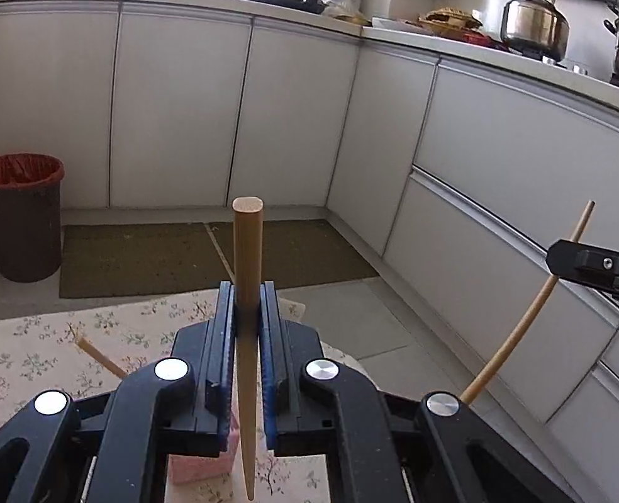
Distance of the surface at <83, 391> from the lens? Round it. Spell it out.
Answer:
forty-one centimetres
Distance of the surface at <316, 502> from the lens? Round it. Spell it out.
Answer:
thirty-seven centimetres
Distance of the surface at <212, 49> from the lens? Round it. Spell it out.
Answer:
one hundred centimetres
Distance of the surface at <535, 166> from the lens? Round it. Spell it out.
Answer:
seventy-four centimetres
Distance of the surface at <212, 480> from the lens? Round it. Spell it out.
Answer:
thirty-seven centimetres
Distance of the surface at <287, 350> from the lens? Round it. Spell it out.
Answer:
nine centimetres
Need depth of the surface at <83, 76> from the camera. Round it. Spell it out.
Answer:
eighty-seven centimetres
What distance separates the surface at <212, 49> from the surface at <535, 166>? Round it. Spell it out.
Answer:
ninety-three centimetres
